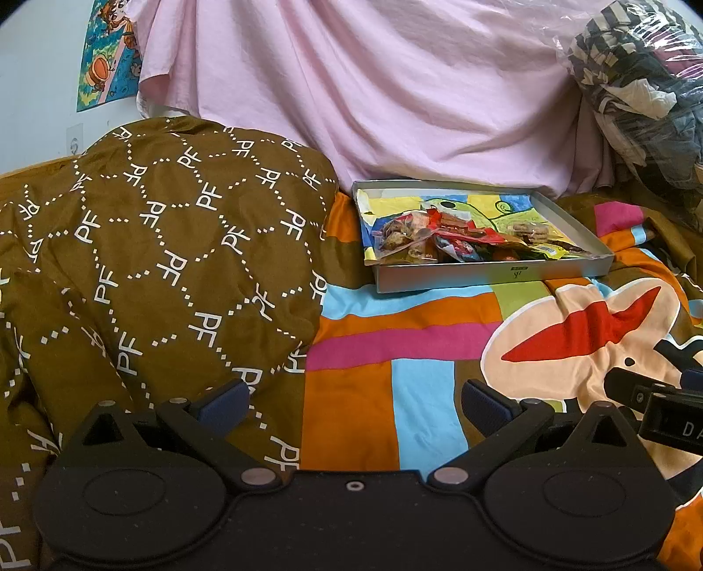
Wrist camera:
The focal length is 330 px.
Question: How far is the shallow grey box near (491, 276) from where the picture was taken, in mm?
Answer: 353 mm.

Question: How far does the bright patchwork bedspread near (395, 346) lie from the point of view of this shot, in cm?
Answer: 29.7 cm.

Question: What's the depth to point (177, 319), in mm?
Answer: 255 mm.

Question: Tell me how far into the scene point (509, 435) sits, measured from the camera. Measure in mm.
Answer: 71 mm.

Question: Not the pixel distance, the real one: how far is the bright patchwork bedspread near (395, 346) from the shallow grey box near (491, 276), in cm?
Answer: 14.9 cm.

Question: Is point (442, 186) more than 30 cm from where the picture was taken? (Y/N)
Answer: Y.

